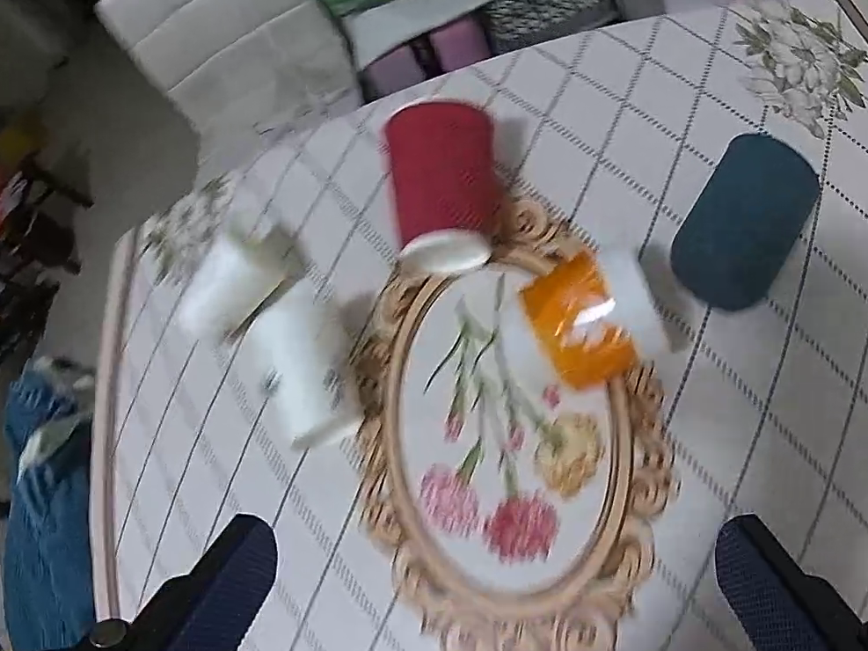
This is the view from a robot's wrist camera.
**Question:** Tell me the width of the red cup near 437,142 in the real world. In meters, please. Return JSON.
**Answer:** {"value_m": 0.07}

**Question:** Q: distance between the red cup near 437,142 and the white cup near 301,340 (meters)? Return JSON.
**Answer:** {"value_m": 0.17}

